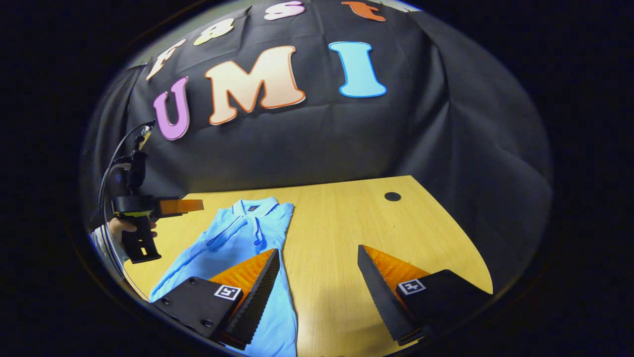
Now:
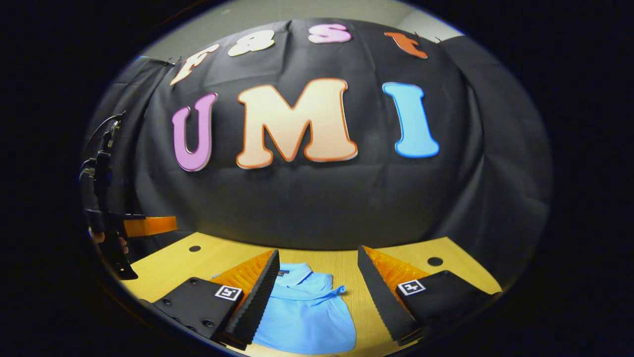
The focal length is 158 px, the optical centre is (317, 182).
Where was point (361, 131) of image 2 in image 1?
[308, 82]
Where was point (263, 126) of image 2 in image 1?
[227, 91]
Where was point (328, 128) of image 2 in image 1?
[279, 83]
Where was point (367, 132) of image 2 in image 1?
[314, 82]
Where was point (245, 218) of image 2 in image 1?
[224, 168]
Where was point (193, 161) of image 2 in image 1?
[176, 131]
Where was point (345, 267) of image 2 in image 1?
[307, 199]
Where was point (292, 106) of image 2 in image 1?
[248, 72]
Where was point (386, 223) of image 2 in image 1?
[340, 157]
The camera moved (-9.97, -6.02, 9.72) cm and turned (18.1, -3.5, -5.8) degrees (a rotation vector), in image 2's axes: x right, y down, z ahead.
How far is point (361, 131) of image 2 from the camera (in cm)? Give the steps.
Match in image 1: (308, 82)
Lens distortion: too large to triangulate
Depth by eye ~ 42.1 cm
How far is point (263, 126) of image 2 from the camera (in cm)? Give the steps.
Match in image 1: (227, 91)
Lens distortion: too large to triangulate
Depth by eye ~ 42.1 cm
